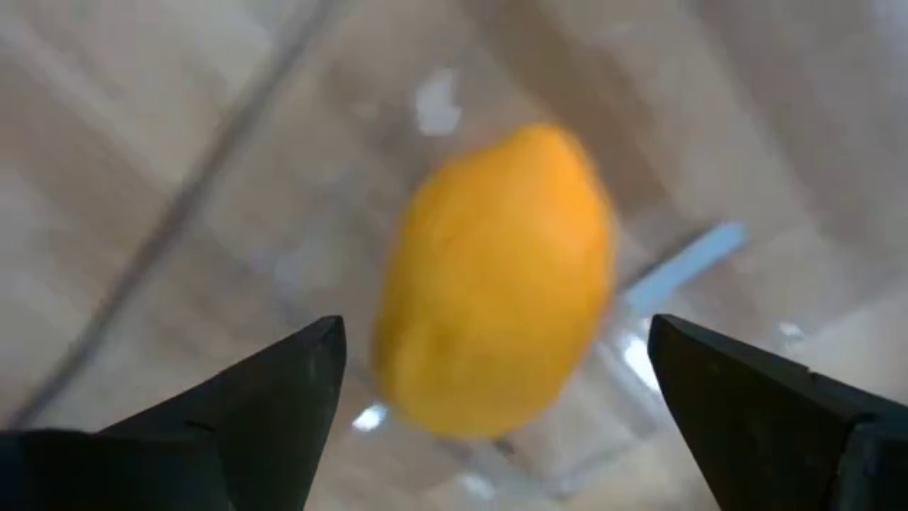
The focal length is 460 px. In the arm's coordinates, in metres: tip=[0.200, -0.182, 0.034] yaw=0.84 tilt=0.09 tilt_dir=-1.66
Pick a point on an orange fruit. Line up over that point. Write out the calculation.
Orange fruit: at (494, 277)
Spot straight below the gripper: (506, 336)
Offset right in the picture ≈ -0.004 m
Offset up in the picture ≈ 0.019 m
Picture right, in the arm's axes = (cos(yaw), sin(yaw)) = (cos(0.84), sin(0.84)) = (0.667, 0.745)
Picture up, in the arm's axes = (-sin(yaw), cos(yaw)) = (-0.745, 0.667)
Move = offset right × picture right + offset up × picture up = -0.004 × (0.667, 0.745) + 0.019 × (-0.745, 0.667) = (-0.017, 0.010) m
New position = tip + move = (0.200, -0.182) + (-0.017, 0.010) = (0.183, -0.172) m
Length of the move = √((-0.017)² + 0.010²) = 0.01972 m
Already lined up (within 0.02 m)? 0.01972 < 0.02, so yes
